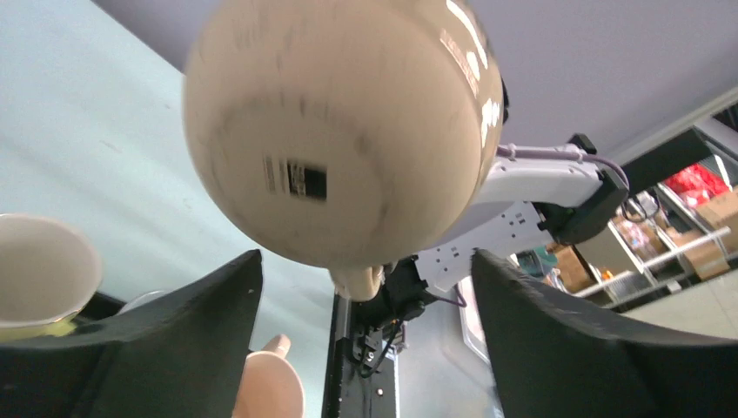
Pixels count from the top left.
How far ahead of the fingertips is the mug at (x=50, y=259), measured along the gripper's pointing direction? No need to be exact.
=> Still 6 centimeters.
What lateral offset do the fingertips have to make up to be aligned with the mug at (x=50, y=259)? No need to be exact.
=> My estimate is 23 centimeters to the left.
